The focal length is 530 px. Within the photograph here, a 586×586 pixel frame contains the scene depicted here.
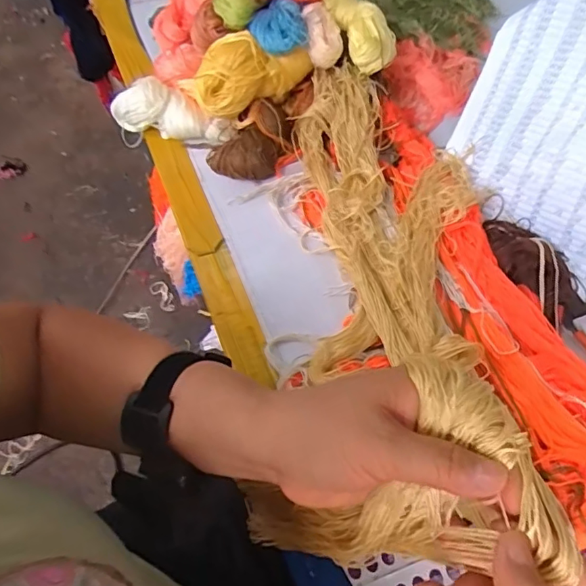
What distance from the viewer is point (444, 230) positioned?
51.7cm

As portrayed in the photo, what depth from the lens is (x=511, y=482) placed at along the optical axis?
0.24m

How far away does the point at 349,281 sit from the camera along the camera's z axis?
0.52 meters

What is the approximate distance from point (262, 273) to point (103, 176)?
45.76 inches

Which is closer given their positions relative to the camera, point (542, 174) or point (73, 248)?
point (542, 174)

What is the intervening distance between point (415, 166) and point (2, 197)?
1.38m

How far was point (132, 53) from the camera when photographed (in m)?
0.82

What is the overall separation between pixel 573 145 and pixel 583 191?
4.5 cm

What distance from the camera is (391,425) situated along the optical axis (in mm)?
246

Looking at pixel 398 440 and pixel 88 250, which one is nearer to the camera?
pixel 398 440

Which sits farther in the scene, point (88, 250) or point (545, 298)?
point (88, 250)

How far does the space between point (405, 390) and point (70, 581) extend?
0.18 m

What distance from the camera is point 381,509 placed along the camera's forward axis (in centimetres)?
27.2

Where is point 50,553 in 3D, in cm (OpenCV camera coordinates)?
(-11.3, 12.1, 24.6)

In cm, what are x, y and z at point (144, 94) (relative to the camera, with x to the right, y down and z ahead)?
(-17.1, -22.9, 61.4)

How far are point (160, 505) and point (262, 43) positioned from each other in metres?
0.47

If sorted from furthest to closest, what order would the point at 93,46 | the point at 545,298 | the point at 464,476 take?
the point at 93,46, the point at 545,298, the point at 464,476

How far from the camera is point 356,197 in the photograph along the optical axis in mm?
529

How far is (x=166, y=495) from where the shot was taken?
0.51m

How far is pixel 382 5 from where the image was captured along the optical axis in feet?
2.08

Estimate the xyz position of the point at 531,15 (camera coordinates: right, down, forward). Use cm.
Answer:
(23.4, -27.1, 51.6)

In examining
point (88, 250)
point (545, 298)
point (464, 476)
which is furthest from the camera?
point (88, 250)

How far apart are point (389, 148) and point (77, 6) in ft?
2.71
